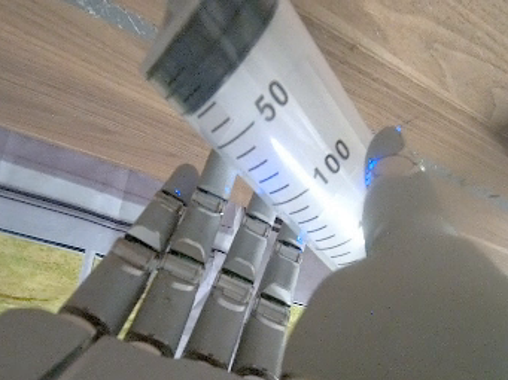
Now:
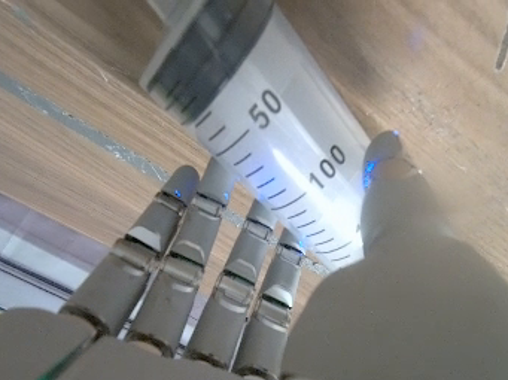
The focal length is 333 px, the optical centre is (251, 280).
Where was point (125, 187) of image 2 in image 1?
[105, 59]
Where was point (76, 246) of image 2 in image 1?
[66, 162]
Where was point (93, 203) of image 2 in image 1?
[74, 97]
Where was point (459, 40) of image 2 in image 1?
out of view
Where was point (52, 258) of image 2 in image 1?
[47, 177]
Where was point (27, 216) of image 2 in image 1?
[10, 139]
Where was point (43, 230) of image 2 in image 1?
[30, 150]
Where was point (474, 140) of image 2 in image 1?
out of view
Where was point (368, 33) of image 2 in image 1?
out of view
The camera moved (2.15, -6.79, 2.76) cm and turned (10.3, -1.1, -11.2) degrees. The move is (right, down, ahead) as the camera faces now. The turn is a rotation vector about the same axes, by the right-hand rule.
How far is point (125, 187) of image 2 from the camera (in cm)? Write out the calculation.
Same point in image 1: (105, 59)
Lens distortion: small, but non-square pixels can throw off triangulation
Depth by eye ≈ 29.3 cm
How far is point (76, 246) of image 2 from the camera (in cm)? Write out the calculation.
Same point in image 1: (66, 162)
Lens distortion: small, but non-square pixels can throw off triangulation
Depth by eye ≈ 45.6 cm
